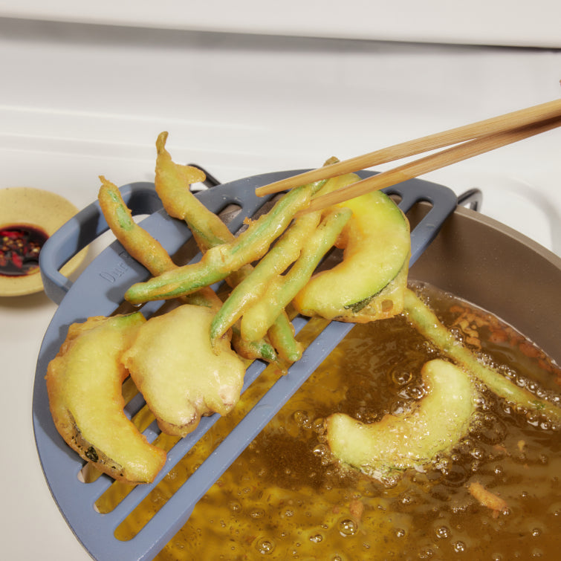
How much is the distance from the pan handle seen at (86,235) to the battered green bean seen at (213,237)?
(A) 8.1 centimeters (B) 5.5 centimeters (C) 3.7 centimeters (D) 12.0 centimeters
A

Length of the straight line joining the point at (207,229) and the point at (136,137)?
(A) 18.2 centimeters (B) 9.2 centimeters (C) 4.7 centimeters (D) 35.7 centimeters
A

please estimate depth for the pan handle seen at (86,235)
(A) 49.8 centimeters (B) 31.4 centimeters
A

